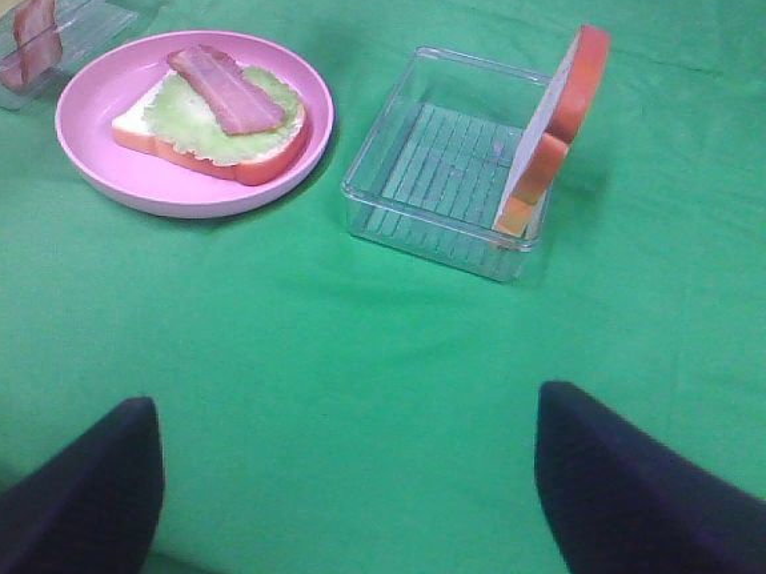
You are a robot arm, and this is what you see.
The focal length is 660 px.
The approach depth from the fingertips to the plate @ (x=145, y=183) is about 0.379 m.
In the left-right direction, the plate is displaced from the claw by 0.134 m to the left.
